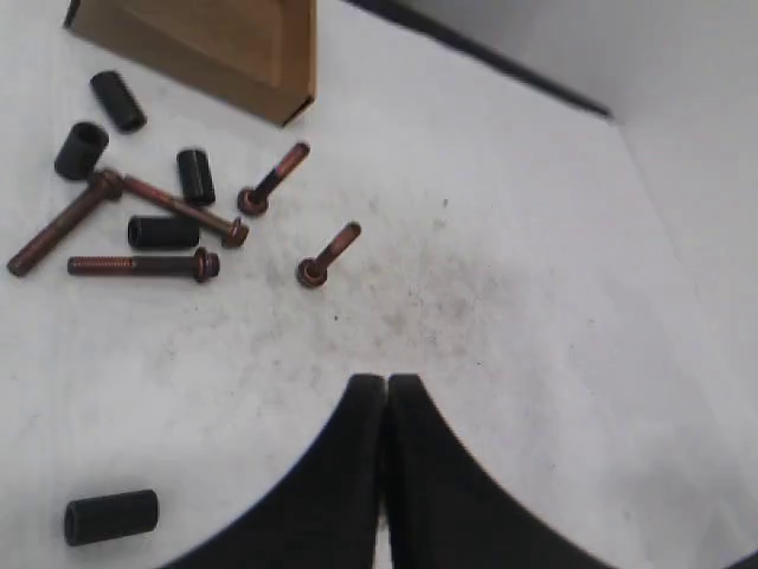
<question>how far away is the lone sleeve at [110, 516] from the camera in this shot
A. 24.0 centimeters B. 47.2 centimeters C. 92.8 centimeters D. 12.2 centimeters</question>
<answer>A. 24.0 centimeters</answer>
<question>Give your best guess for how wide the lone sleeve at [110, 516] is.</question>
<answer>1.7 centimeters</answer>
